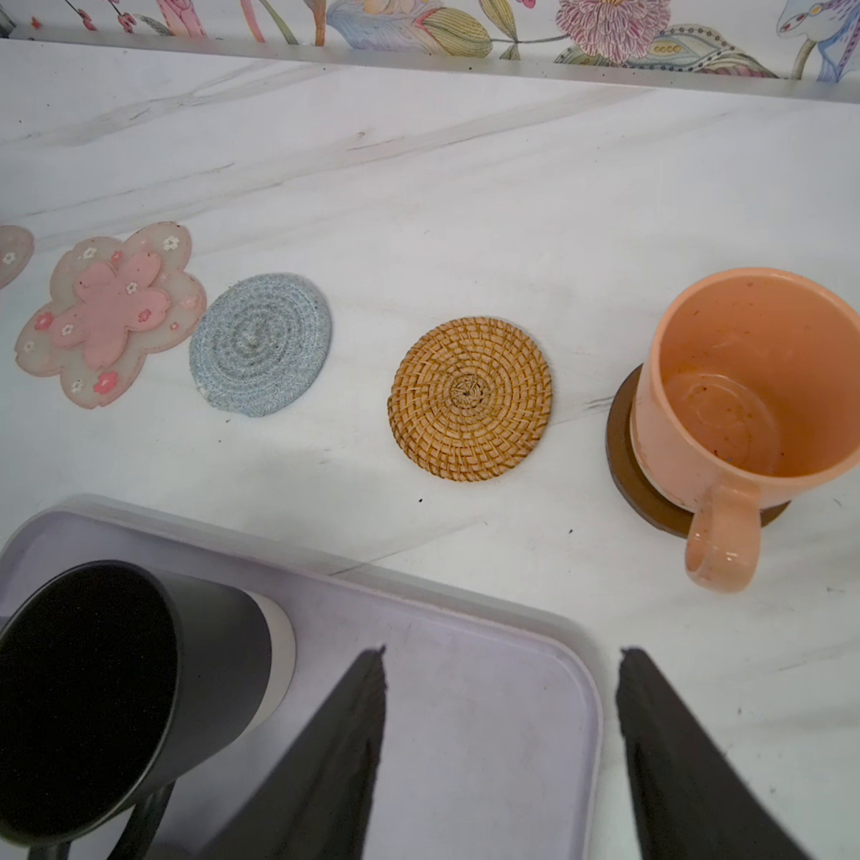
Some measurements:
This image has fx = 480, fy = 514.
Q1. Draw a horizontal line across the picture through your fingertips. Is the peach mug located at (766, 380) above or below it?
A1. above

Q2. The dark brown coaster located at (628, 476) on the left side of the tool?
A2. no

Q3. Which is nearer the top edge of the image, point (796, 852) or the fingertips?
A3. the fingertips

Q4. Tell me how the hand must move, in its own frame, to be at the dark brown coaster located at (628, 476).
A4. right by 7.2 centimetres; down by 6.7 centimetres; forward by 17.1 centimetres

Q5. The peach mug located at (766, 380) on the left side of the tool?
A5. no

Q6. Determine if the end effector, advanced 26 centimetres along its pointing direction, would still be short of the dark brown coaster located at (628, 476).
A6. no

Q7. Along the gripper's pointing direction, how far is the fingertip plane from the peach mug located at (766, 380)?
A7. 17.6 centimetres

